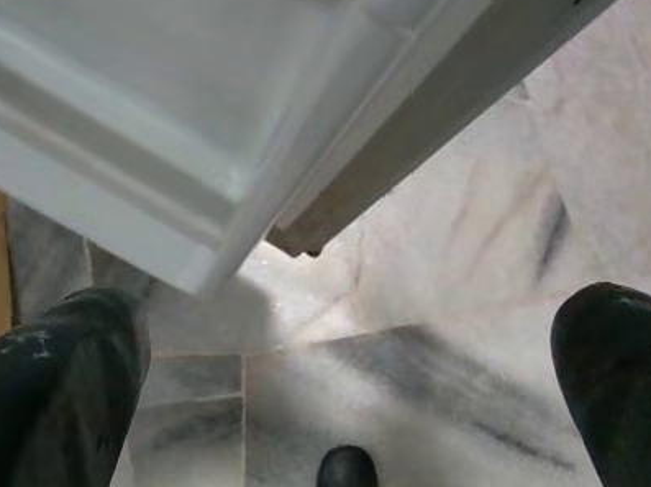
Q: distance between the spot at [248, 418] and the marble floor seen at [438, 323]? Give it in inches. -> Around 9.4 inches, point to point.
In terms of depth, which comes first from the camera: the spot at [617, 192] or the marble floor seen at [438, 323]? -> The marble floor seen at [438, 323] is the nearer one.
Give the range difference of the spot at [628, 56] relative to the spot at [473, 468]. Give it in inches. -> Roughly 7.7 inches.
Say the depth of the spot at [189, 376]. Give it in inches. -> It's 26.1 inches away.
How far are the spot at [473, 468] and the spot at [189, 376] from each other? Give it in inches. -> I get 12.9 inches.
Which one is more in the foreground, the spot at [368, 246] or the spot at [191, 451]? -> The spot at [191, 451] is closer.
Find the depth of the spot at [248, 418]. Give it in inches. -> Around 26.3 inches.
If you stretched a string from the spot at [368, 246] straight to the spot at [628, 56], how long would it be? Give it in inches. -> It comes to 18.6 inches.
